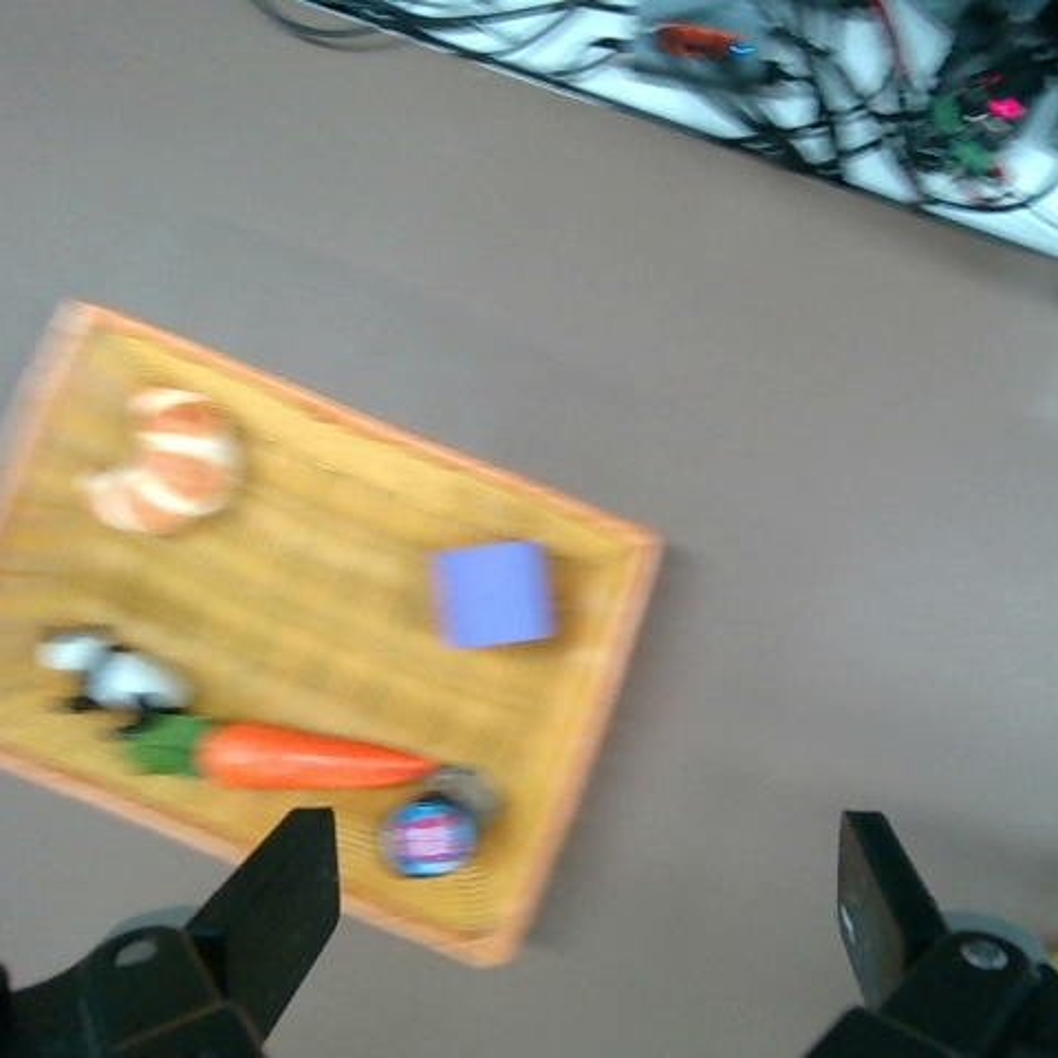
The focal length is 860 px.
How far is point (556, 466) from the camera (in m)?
0.590
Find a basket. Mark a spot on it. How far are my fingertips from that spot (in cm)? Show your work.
Where the fingertips would meet: pixel (588, 861), depth ~ 16.4 cm
Basket: pixel (289, 605), depth ~ 58.0 cm
Forward = object depth - fingertip depth = 58.0 - 16.4 = 41.6 cm
Right of the fingertips ~ -22.9 cm
Down from the fingertips ~ -1.7 cm
Distance = sqrt(forward**2 + right**2 + down**2) = sqrt(41.6**2 + (-22.9)**2 + (-1.7)**2) = 47.5 cm
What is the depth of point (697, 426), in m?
0.594
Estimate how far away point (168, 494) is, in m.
0.538
